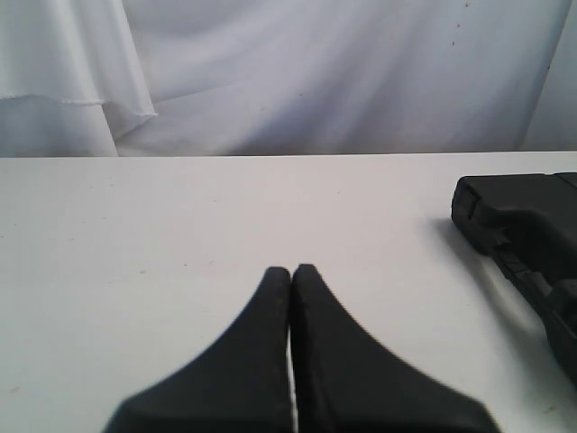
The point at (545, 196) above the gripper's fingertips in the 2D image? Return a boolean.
True
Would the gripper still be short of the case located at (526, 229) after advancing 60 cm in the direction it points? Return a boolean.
False
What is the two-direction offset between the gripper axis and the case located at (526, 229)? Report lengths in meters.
right by 0.223 and down by 0.104
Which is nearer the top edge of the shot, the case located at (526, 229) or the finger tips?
The case located at (526, 229)
